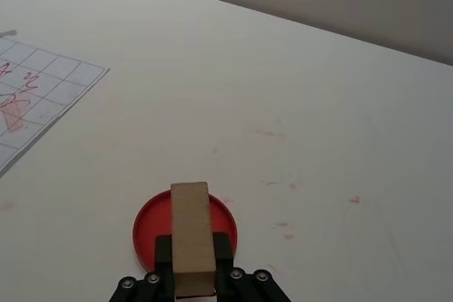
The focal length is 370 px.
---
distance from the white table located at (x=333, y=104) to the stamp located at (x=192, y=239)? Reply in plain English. approx 0.228 meters
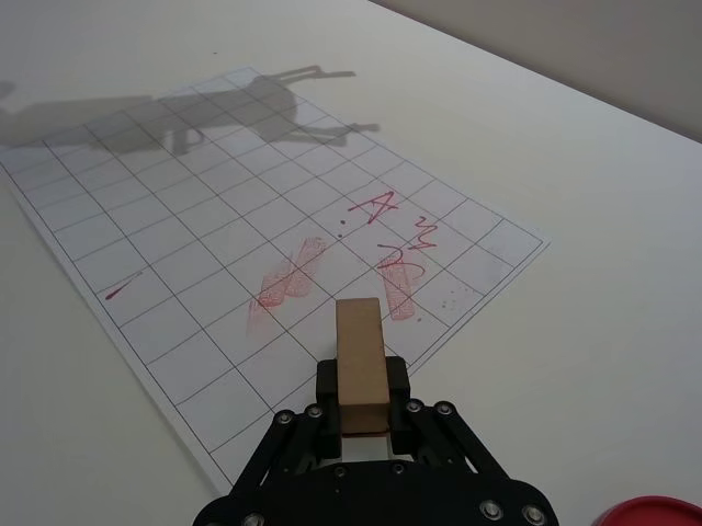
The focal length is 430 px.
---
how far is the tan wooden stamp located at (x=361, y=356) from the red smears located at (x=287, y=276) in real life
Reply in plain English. That's roughly 0.087 meters.
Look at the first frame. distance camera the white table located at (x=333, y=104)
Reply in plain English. 0.329 meters or so.
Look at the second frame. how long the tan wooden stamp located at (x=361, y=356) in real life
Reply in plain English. It's about 0.052 meters long.
